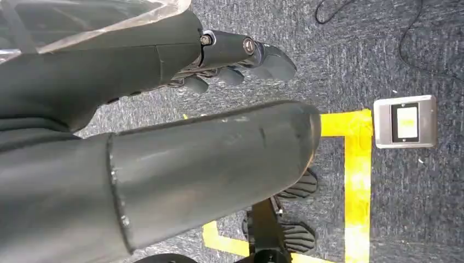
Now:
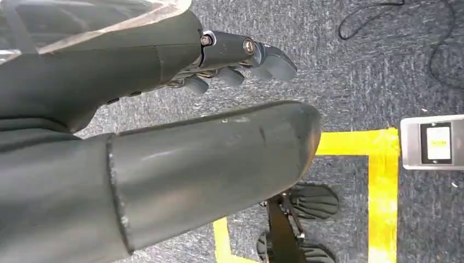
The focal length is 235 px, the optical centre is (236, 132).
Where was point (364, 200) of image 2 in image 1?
[341, 179]
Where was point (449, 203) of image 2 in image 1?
[416, 178]
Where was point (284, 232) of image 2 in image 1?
[263, 209]
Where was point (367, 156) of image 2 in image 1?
[343, 137]
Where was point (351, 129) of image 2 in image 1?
[328, 111]
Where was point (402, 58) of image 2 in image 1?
[375, 42]
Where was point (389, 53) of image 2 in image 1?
[363, 37]
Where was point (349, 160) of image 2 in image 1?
[327, 141]
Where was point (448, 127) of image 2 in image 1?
[416, 108]
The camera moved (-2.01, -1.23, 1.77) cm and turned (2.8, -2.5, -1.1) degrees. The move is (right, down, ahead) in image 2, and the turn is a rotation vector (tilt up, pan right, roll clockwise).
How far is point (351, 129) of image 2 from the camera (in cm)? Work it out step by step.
In image 1: (328, 111)
Lens distortion: small
Corrected for the turn = (328, 111) rotated by (-2.8, 2.5, 1.1) degrees = (340, 124)
Shift in x = 340 - 351 = -11 px
Pixels from centre = 340 - 236 = 104 px
Depth = (focal length * move right - pixels from centre * move ahead) / shift = (235 * (-2.01) - 104 * 1.77) / (-11) = (-472.35 - 184.08) / (-11) = -656.43 / (-11) = 59.7 cm
